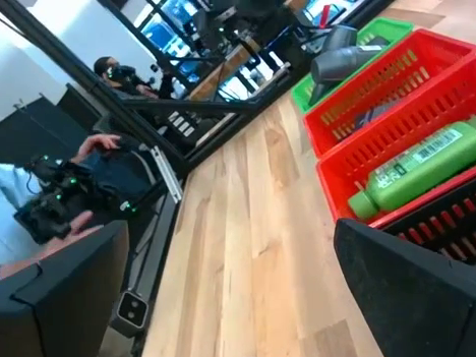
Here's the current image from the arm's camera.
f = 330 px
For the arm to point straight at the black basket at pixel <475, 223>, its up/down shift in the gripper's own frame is 3.9 centimetres down.
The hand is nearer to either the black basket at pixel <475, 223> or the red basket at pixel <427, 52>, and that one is the black basket.
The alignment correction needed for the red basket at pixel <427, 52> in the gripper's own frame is 22.0 centimetres right and 6.2 centimetres up.
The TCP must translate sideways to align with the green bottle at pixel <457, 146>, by 16.0 centimetres right.
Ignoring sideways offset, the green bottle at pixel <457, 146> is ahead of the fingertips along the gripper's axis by 12.3 centimetres.
